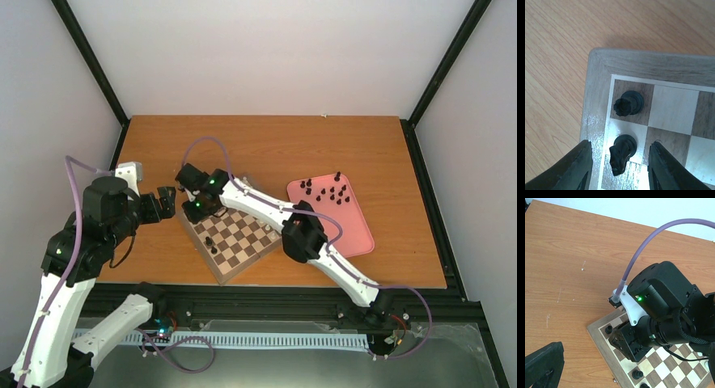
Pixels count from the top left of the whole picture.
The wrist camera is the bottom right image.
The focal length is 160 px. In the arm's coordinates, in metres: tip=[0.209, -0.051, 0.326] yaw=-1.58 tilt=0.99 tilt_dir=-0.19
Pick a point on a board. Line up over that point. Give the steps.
Board: at (598, 332)
Spot straight below the gripper: (599, 376)
Gap right in the picture ≈ -0.015 m
Gap up in the picture ≈ 0.095 m
Picture right, in the arm's axes = (cos(yaw), sin(yaw)) = (cos(-1.58), sin(-1.58)) = (-0.009, -1.000)
Picture up, in the arm's axes = (-sin(yaw), cos(yaw)) = (1.000, -0.009)
Move = gap right * picture right + gap up * picture up = -0.015 * (-0.009, -1.000) + 0.095 * (1.000, -0.009) = (0.095, 0.014) m
Target = tip + move = (0.209, -0.051) + (0.095, 0.014) = (0.304, -0.037) m
Length of the move = sqrt(0.095^2 + 0.014^2) = 0.096 m
Lined up before moving (within 0.02 m)? 0.096 >= 0.02, so no
